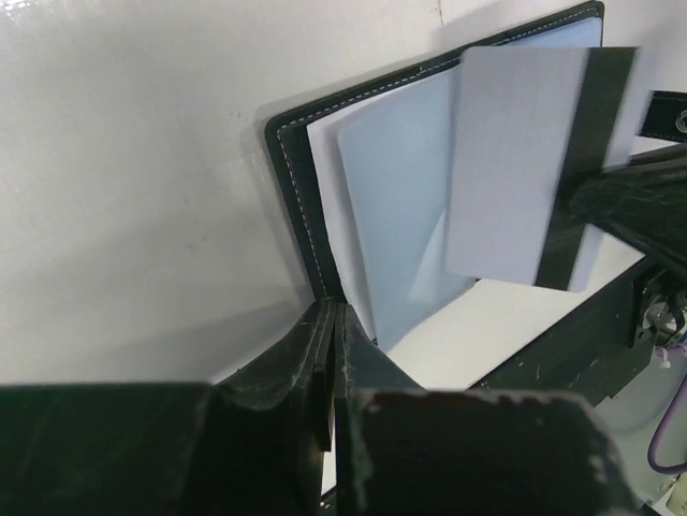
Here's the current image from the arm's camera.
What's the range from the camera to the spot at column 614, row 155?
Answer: 0.128 meters or so.
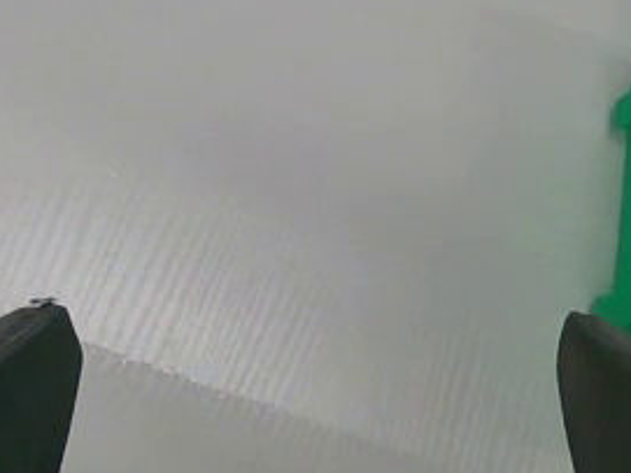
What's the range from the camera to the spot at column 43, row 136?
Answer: 0.346 meters or so.
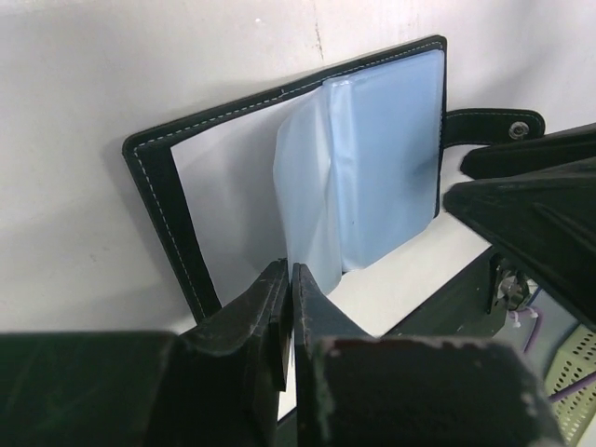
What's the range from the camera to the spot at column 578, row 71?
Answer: 0.280 meters or so.
